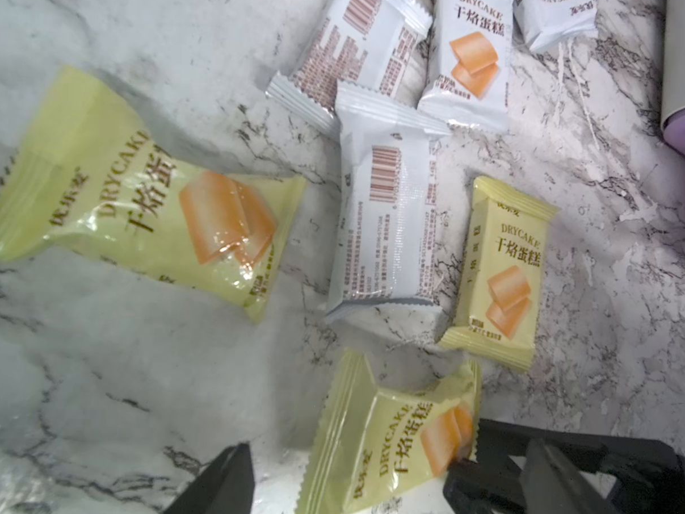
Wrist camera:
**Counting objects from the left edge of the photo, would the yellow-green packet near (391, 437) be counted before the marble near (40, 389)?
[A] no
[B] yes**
A

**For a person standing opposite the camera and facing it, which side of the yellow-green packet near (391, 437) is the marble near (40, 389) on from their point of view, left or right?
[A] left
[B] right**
B

